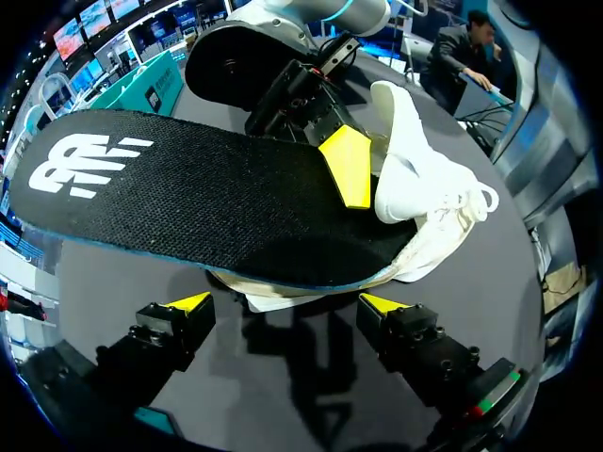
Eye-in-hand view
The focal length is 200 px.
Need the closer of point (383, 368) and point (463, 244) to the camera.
point (383, 368)
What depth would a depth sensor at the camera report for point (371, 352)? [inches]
5.8
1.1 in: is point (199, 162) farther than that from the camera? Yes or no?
Yes
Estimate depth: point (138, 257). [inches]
8.0
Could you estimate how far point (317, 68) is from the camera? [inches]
4.1
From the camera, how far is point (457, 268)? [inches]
6.6
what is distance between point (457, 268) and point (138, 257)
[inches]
15.6
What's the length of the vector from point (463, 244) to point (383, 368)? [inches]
6.7
